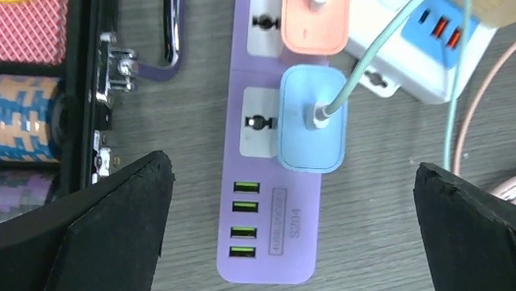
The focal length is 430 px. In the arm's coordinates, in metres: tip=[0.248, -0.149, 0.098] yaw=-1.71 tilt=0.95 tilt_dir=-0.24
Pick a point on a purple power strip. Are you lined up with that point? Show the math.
Purple power strip: at (270, 205)
Going straight down, the gripper lands at: (288, 169)
Error right in the image ≈ -0.005 m
Error up in the image ≈ -0.020 m
Image right, in the arm's axes = (cos(yaw), sin(yaw)) = (cos(-1.71), sin(-1.71)) = (-0.139, -0.990)
Image up, in the arm's axes = (-sin(yaw), cos(yaw)) = (0.990, -0.139)
Move = error right × image right + error up × image up = -0.005 × (-0.139, -0.990) + (-0.020) × (0.990, -0.139) = (-0.019, 0.008) m
New position = tip + move = (0.248, -0.149) + (-0.019, 0.008) = (0.229, -0.141) m
Length of the move = √((-0.019)² + 0.008²) = 0.021 m
Lined up (within 0.02 m)? 0.021 ≥ 0.02, so no
